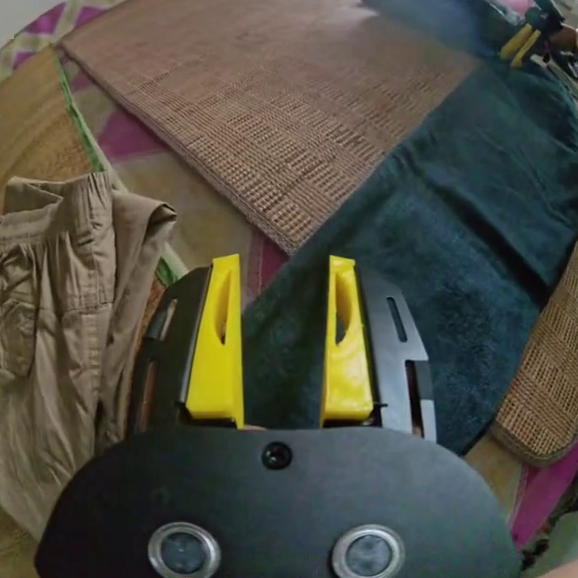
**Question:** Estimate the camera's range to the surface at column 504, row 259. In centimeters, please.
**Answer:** 24.9cm.

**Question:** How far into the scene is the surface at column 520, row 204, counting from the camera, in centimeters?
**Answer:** 26.9cm.

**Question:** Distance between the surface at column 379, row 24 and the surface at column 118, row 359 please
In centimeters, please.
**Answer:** 86.7cm.

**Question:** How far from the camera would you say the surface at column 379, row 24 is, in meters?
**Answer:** 0.430m.

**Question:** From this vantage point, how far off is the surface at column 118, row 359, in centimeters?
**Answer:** 21.1cm.

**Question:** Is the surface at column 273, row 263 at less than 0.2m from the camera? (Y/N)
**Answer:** N.

